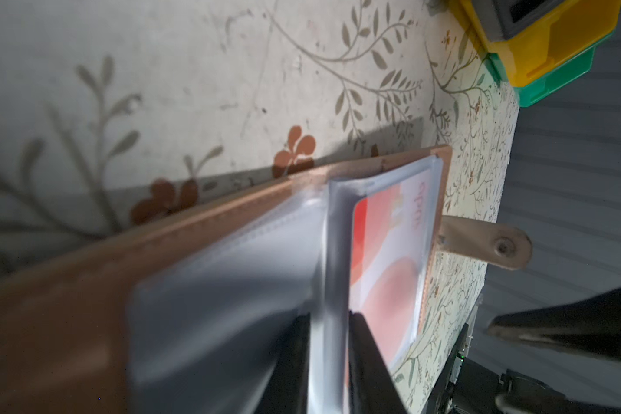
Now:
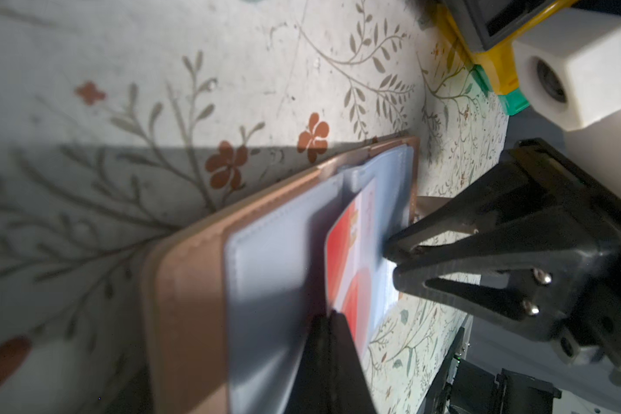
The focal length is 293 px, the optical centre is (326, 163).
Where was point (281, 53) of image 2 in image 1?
[244, 52]
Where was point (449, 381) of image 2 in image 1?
[452, 381]
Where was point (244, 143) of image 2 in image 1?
[191, 177]
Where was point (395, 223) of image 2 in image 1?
hidden
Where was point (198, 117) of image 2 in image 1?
[112, 151]
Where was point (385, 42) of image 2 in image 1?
[387, 32]
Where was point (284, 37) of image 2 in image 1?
[247, 30]
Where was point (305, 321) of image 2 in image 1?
moved
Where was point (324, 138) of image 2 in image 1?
[310, 155]
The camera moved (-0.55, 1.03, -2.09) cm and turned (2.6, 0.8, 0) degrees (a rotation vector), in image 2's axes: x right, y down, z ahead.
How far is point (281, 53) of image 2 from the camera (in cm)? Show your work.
Match in image 1: (244, 52)
Lens distortion: small, but non-square pixels can throw off triangulation
Depth ~ 8.4 cm
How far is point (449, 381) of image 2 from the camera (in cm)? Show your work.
Match in image 1: (452, 381)
Lens distortion: small, but non-square pixels can throw off triangulation
Depth ~ 41.8 cm
